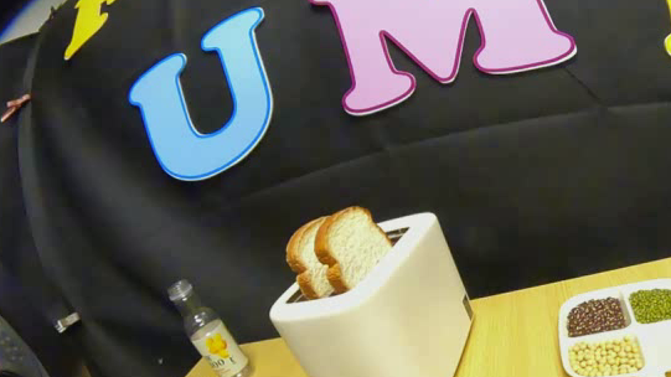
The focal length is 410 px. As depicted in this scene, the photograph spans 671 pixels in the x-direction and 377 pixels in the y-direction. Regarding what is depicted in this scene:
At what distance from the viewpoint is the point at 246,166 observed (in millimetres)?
676

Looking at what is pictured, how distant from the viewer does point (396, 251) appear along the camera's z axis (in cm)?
37.2

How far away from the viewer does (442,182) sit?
58.0 cm

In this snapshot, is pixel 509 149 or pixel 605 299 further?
pixel 509 149

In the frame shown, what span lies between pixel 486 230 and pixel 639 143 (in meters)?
0.289

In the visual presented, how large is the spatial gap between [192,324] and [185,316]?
0.066ft

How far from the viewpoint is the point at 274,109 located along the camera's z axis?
25.30 inches

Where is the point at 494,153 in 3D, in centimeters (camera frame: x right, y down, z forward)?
(22.5, -6.4, 54.8)

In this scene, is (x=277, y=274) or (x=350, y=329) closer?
(x=350, y=329)

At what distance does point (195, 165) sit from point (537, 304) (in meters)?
0.628

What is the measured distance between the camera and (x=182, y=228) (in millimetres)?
745

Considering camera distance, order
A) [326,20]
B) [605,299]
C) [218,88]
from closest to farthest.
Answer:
[605,299] → [326,20] → [218,88]

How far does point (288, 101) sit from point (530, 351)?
21.22 inches

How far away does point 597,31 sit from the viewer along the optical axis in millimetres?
472

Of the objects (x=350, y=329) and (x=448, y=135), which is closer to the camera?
(x=350, y=329)

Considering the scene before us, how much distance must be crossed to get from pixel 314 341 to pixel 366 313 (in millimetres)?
62

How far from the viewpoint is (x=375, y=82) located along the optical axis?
1.929ft

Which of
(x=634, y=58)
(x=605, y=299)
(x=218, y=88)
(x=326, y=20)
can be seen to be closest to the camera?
(x=605, y=299)

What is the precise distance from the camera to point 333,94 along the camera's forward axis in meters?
0.611

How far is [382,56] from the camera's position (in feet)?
1.901

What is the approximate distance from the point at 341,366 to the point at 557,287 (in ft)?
1.059

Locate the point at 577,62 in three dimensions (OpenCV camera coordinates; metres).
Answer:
(0.324, -0.236, 0.489)

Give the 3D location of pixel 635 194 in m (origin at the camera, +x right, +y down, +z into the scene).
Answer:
(0.447, -0.014, 0.481)
